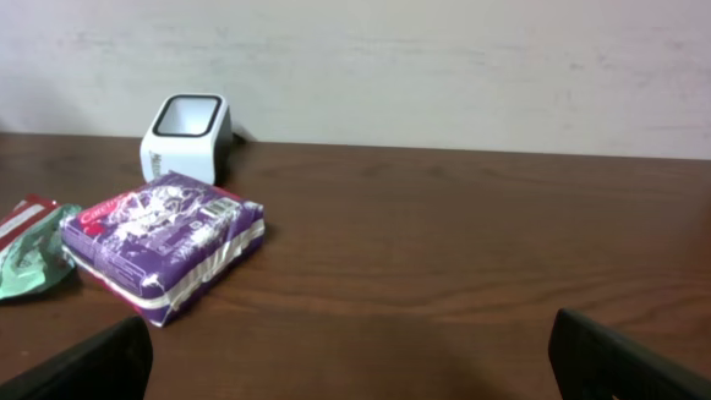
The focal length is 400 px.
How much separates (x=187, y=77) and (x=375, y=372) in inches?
19.25

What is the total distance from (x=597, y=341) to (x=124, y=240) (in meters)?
0.31

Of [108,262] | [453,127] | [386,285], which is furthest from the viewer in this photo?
[453,127]

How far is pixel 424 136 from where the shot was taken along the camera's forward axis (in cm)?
60.2

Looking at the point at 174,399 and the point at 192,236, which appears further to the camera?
the point at 192,236

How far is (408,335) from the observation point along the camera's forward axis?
30.0 centimetres

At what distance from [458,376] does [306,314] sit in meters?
0.12

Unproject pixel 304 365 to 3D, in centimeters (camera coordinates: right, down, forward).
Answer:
(-3.6, 11.5, 27.4)

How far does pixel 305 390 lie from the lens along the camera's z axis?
0.26 meters

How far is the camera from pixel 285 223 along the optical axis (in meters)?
0.43

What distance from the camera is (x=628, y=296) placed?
345mm

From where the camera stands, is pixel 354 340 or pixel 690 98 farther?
pixel 690 98

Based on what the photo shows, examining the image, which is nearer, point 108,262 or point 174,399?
point 174,399

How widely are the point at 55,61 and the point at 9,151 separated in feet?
0.48

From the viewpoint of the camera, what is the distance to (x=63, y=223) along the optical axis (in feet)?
1.02

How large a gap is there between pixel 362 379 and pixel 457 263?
155mm

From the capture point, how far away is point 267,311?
0.32m

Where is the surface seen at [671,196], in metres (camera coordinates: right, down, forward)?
(0.397, -0.004, 0.506)

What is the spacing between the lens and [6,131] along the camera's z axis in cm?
61.8

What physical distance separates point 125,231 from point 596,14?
594 mm

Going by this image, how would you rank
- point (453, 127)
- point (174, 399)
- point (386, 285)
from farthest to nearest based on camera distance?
point (453, 127) > point (386, 285) > point (174, 399)

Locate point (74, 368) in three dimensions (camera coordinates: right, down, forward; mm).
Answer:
(-51, 31, 70)

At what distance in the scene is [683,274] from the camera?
37.4 centimetres
